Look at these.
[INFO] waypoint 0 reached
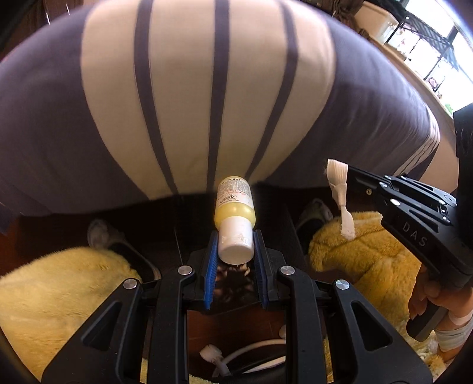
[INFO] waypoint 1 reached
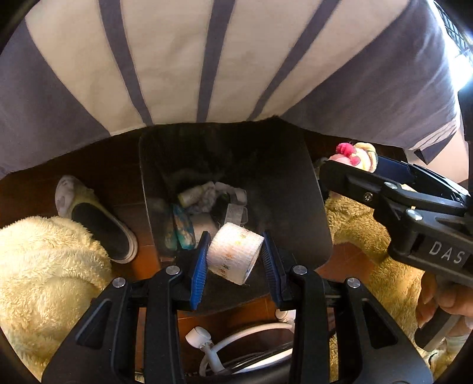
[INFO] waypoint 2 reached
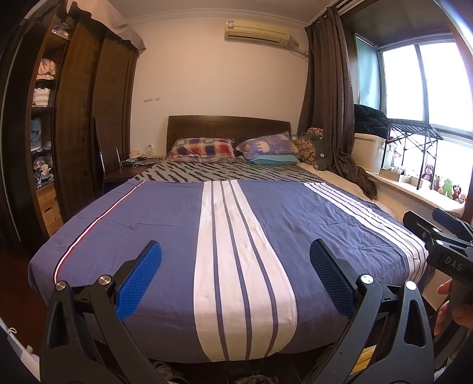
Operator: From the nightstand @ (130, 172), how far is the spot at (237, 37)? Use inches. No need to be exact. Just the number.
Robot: 79
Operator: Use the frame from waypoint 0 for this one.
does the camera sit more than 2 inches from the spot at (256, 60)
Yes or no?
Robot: Yes
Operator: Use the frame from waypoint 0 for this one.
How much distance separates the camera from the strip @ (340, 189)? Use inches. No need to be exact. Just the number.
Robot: 5
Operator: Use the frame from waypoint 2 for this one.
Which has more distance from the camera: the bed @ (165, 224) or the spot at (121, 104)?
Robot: spot at (121, 104)
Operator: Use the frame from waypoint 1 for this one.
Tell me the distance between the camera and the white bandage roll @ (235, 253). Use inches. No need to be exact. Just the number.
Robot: 4
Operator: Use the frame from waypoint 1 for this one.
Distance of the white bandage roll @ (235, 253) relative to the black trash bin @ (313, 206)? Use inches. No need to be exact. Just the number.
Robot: 6
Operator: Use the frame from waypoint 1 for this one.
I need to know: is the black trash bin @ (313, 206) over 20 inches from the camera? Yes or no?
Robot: No
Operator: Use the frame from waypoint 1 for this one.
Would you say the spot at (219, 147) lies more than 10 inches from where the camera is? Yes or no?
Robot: Yes
